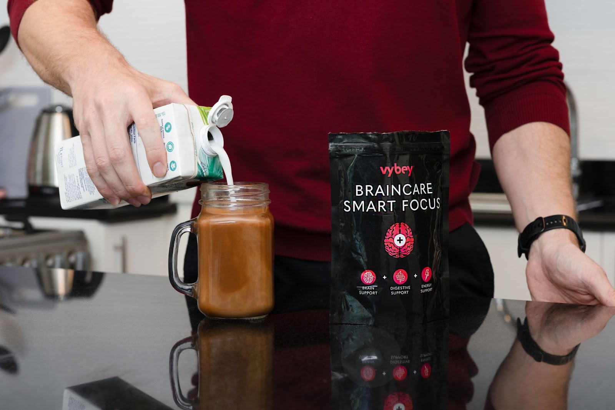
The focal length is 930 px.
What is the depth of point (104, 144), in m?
0.916
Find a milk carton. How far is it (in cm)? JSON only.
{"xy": [180, 147], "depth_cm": 88.9}
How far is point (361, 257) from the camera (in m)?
0.887
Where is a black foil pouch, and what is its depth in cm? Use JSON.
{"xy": [390, 227], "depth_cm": 88.5}
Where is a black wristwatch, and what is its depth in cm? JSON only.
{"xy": [546, 227], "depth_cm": 111.5}
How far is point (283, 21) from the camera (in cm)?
114.8
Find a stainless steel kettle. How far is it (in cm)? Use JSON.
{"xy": [45, 148], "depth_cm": 220.2}
